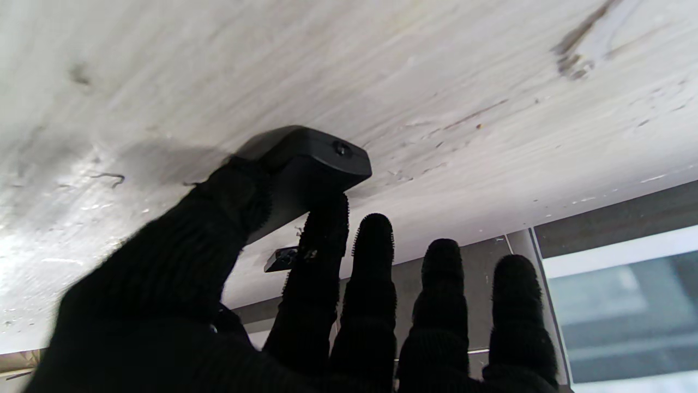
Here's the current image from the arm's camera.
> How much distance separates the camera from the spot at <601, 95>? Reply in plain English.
Seen from the camera, the spot at <601, 95> lies at a depth of 11.4 centimeters.
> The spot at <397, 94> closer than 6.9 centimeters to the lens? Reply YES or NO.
NO
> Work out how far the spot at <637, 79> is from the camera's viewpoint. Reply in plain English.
Seen from the camera, the spot at <637, 79> lies at a depth of 10.8 centimeters.
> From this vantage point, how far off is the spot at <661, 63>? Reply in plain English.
The range from the camera to the spot at <661, 63> is 10.1 centimeters.
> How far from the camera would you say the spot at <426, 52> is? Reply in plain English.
The spot at <426, 52> sits 7.7 centimeters from the camera.
